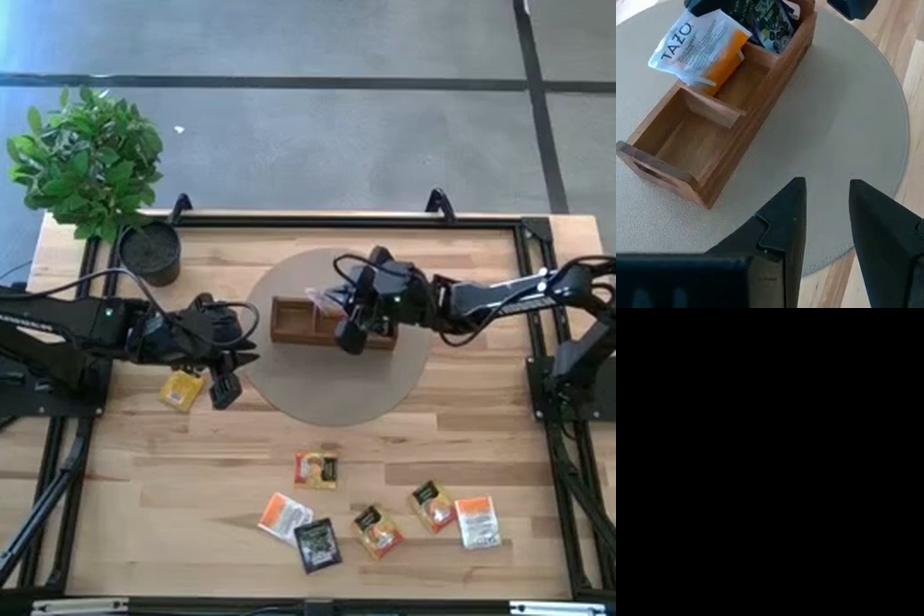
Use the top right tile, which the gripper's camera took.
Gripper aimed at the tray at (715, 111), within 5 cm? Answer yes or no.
no

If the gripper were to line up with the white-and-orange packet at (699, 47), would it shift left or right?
left

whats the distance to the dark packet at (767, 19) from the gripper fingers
26.6 cm

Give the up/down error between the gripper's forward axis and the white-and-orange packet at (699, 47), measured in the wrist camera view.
up 4.3 cm

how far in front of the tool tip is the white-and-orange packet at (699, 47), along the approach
17.5 cm

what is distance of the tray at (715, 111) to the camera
29.1 cm

